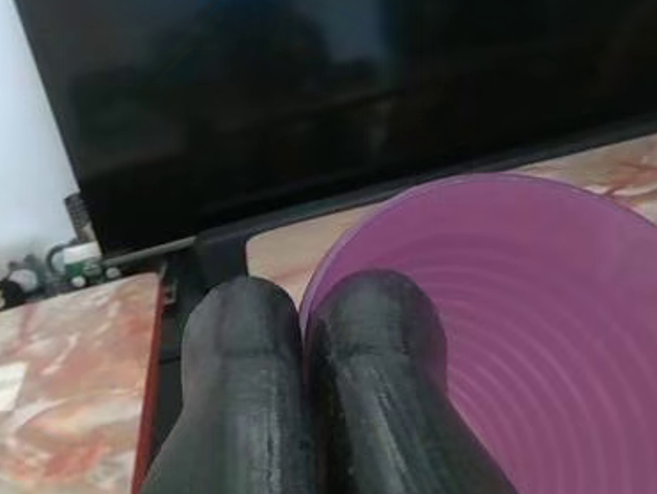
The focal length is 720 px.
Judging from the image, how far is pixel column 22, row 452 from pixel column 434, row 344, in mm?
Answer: Approximately 435 mm.
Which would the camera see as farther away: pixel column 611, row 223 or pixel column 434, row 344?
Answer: Farther: pixel column 611, row 223
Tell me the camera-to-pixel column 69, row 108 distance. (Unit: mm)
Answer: The depth is 1024 mm.
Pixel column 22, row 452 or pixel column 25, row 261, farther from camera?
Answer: Pixel column 25, row 261 is the more distant one.
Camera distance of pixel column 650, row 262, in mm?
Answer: About 122 mm from the camera.
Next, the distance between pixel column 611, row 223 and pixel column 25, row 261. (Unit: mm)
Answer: About 1281 mm apart.
